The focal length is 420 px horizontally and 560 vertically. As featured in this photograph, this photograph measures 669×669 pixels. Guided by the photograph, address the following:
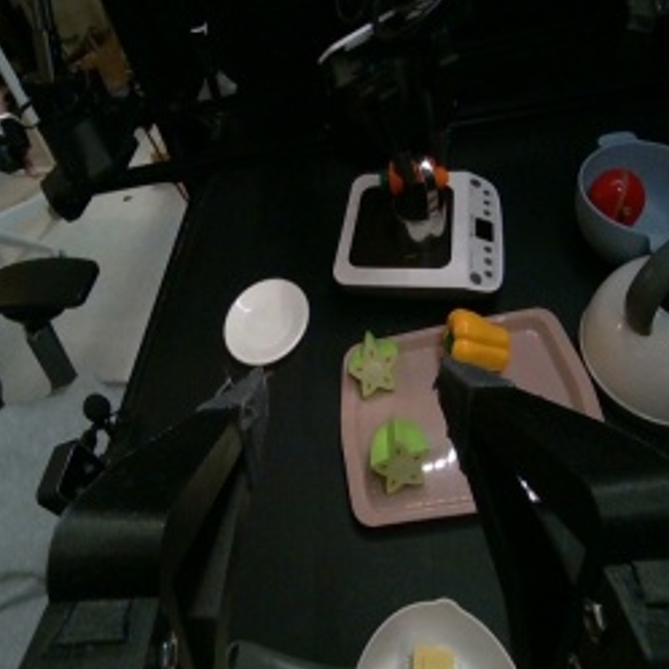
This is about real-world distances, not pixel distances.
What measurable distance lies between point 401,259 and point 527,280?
139 mm

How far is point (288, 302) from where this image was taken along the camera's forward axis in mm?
498

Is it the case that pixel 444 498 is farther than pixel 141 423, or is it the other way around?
pixel 141 423

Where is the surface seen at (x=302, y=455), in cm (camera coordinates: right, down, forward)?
(-3.0, 8.3, 38.9)

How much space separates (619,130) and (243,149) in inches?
22.06

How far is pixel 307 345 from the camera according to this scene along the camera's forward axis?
461 mm

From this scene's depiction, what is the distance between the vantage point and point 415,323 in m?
0.453

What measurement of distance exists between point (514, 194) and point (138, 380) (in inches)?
19.26

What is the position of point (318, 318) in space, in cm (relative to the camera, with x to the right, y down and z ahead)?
(-1.8, -1.4, 47.9)

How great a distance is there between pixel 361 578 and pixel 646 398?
25.6 cm

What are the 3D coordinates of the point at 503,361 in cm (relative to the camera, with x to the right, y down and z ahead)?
(15.6, 1.9, 38.9)

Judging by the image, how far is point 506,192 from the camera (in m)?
0.546

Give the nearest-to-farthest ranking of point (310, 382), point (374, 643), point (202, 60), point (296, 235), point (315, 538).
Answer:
1. point (374, 643)
2. point (315, 538)
3. point (310, 382)
4. point (296, 235)
5. point (202, 60)

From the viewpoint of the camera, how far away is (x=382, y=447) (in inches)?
13.97

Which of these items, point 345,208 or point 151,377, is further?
point 345,208

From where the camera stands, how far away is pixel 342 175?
630mm

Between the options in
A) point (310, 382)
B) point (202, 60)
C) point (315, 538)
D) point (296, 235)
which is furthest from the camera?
point (202, 60)

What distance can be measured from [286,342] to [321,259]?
111mm

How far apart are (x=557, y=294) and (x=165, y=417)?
0.422 m

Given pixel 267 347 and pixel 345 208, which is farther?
pixel 345 208

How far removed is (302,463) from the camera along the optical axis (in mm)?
385

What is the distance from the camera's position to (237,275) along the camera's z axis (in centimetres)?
54.3

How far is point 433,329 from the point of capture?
436 millimetres
